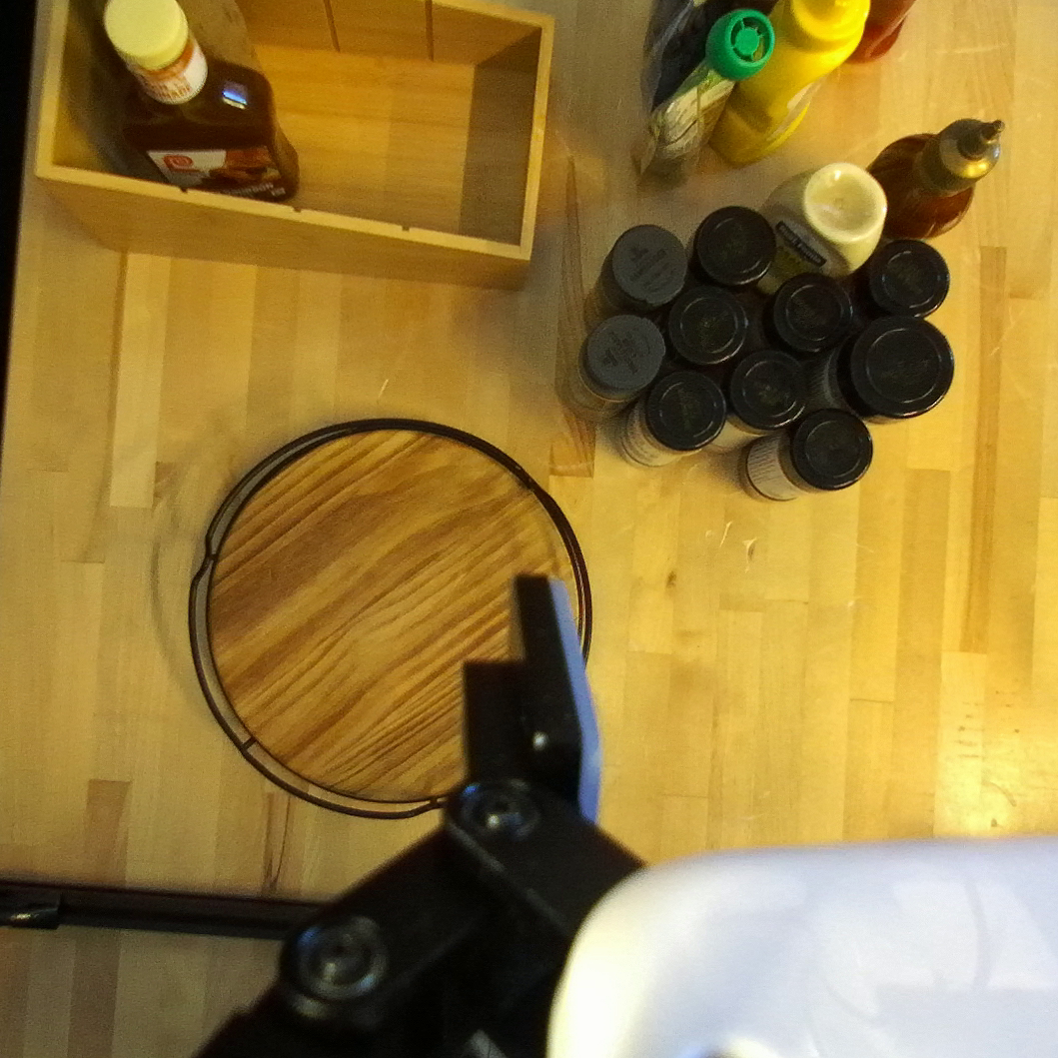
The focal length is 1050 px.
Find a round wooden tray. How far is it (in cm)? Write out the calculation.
Pixel: (375, 534)
Endpoints: (239, 746), (512, 460)
Size in the image = sqrt((512 - 239)^2 + (746 - 460)^2) = 395 px
Real size: about 24.4 cm
Depth = focal length * real size / size in the image = 1050 * 24.4 / 395 = 64.9 cm
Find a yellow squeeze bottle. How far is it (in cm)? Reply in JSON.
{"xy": [741, 142], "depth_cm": 64.8}
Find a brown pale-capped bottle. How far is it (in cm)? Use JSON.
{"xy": [927, 168], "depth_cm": 53.6}
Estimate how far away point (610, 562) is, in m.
0.67
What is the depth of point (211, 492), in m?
0.68
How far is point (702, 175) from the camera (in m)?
0.68
